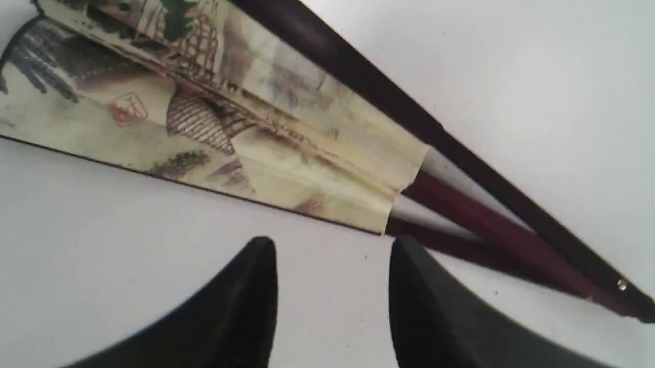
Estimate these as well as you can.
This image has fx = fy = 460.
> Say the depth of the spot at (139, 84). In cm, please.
23.1 cm
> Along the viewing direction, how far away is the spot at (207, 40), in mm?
222 mm
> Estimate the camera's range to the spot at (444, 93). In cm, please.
24.8 cm
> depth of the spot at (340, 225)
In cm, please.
23.4 cm
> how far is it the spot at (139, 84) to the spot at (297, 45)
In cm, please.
8.0 cm
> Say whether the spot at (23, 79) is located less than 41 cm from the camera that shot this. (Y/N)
Y
